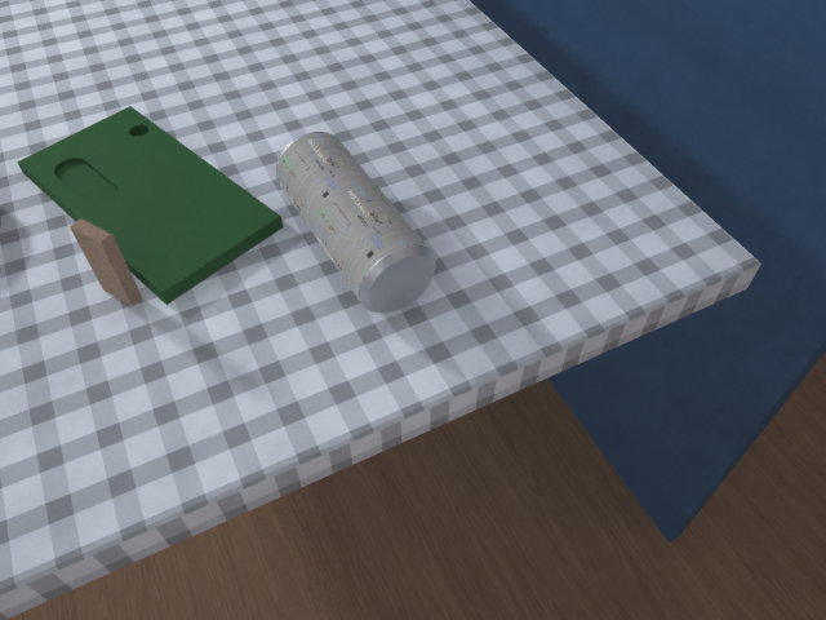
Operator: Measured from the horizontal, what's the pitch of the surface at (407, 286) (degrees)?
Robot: 90
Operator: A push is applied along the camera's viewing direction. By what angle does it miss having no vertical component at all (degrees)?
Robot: 51
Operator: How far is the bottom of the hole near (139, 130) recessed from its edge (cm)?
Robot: 0.6
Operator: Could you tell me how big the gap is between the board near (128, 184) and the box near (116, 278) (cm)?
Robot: 0.7
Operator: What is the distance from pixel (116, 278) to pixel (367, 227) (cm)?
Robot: 15.6
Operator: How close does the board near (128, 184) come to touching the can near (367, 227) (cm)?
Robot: 1.1
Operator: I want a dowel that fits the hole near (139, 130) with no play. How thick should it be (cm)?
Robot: 1.5
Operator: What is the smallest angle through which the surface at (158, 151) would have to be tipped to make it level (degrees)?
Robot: 0
